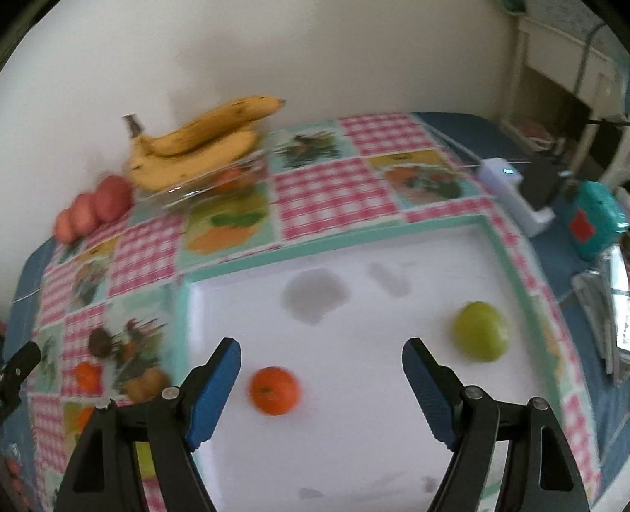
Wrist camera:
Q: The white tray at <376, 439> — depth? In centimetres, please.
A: Approx. 14.6 cm
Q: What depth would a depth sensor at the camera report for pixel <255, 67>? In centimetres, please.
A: Approx. 30.4 cm
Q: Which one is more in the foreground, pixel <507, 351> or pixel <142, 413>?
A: Pixel <142, 413>
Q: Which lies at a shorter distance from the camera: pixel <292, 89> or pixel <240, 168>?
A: Pixel <240, 168>
